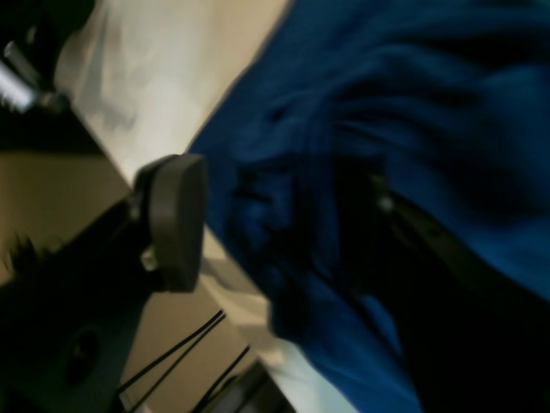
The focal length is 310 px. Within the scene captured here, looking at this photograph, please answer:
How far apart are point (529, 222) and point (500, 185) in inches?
0.71

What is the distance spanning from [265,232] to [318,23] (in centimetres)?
11.2

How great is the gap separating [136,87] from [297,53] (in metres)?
0.151

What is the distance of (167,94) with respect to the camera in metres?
0.234

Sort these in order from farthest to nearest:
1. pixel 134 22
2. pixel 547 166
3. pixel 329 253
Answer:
pixel 134 22 > pixel 329 253 > pixel 547 166

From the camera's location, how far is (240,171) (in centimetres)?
18.1

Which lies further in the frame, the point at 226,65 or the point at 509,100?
the point at 226,65

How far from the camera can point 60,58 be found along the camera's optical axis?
0.293m

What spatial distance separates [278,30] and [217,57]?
5.4 cm

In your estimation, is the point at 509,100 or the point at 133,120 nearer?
the point at 509,100

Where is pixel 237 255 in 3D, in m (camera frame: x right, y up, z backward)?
(-0.024, -0.030, -0.195)

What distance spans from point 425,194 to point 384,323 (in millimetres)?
66

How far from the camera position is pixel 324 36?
0.153 metres

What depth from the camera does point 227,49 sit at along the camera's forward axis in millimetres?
204

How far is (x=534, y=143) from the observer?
124 millimetres

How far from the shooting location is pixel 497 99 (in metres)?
0.127

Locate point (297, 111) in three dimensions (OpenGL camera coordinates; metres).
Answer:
(0.011, 0.049, -0.162)

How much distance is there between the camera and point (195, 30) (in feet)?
0.700

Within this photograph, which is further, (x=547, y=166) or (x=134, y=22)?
(x=134, y=22)

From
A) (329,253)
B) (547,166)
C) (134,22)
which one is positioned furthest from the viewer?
(134,22)

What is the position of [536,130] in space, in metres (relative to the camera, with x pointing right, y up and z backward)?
(0.101, 0.029, -0.123)

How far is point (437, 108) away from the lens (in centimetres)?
13.7

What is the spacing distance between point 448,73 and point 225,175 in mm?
122
